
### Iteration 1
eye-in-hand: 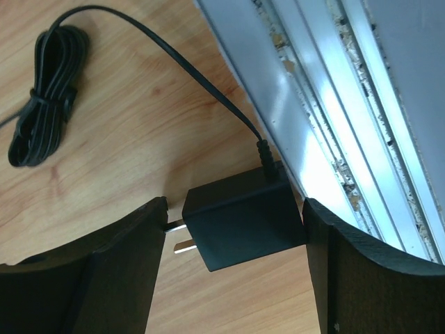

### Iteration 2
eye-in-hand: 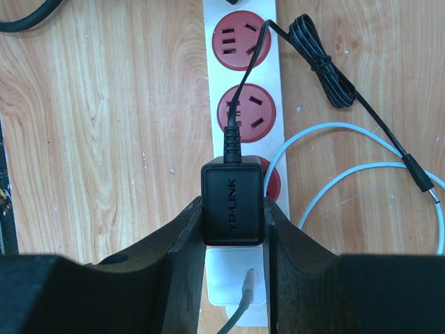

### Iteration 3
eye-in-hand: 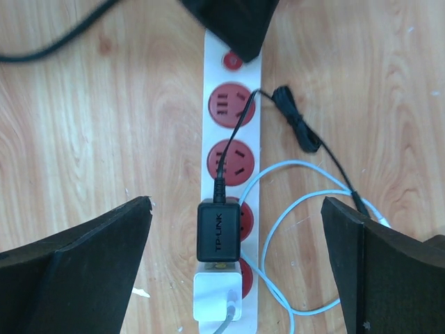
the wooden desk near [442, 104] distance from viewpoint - 0.263 meters.
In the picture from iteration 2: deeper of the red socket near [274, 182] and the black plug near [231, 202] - The red socket.
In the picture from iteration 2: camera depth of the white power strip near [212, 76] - 0.189 meters.
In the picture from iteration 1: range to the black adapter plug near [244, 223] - 0.131 meters.
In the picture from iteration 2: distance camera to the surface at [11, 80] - 0.252 meters.
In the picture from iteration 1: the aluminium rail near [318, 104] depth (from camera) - 0.148 meters.
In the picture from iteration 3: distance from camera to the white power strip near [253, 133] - 0.236 meters.
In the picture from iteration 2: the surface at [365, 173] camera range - 0.201 meters.
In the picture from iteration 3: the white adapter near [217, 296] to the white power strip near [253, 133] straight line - 0.121 meters.
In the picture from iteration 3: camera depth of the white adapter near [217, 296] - 0.194 meters.
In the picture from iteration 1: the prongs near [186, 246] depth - 0.165 meters.
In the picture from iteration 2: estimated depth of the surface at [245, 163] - 0.125 meters.
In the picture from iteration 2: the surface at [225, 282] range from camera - 0.159 meters.
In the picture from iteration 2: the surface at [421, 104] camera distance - 0.191 meters.
